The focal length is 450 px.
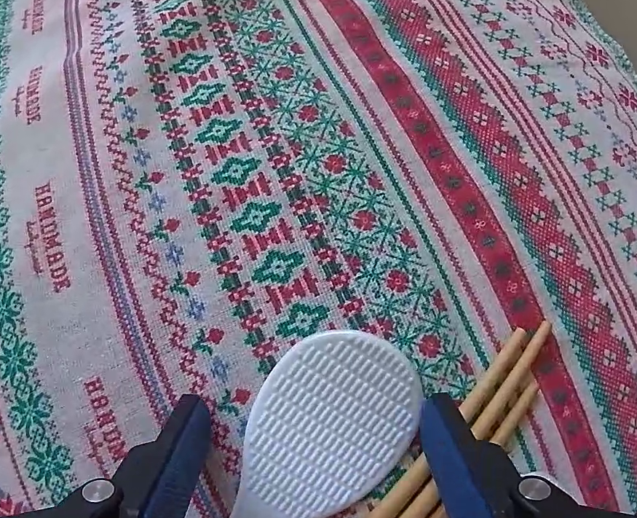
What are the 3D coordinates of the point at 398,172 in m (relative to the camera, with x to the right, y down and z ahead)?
(0.027, -0.030, 0.151)

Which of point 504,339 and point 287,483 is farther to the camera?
point 504,339

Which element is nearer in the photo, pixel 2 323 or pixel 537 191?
pixel 2 323

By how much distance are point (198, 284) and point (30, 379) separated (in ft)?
0.210

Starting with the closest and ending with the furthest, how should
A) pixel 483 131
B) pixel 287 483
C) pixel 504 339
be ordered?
pixel 287 483 → pixel 504 339 → pixel 483 131

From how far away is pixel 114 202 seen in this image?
0.138 m

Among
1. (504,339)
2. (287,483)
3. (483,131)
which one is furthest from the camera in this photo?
(483,131)

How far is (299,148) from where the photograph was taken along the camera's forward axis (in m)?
0.150

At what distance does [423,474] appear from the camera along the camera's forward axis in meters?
0.118

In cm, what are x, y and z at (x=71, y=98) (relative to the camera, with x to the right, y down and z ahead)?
(-9.7, -6.5, 15.0)

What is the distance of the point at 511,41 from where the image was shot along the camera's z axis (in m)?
0.179

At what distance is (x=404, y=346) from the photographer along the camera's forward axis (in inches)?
5.18

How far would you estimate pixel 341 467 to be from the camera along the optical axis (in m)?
0.118

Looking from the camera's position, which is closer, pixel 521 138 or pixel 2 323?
pixel 2 323

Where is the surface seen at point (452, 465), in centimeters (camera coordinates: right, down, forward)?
(3.1, 4.7, 9.2)

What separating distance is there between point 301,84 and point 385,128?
0.035 m

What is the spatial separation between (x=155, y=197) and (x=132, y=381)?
0.060 metres

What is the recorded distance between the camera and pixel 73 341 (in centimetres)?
12.3

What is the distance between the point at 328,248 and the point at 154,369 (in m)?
0.065

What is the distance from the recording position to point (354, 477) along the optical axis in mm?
118

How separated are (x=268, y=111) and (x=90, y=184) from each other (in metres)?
0.068

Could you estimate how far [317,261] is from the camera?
13.8 cm

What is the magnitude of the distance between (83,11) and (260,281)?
0.167 metres
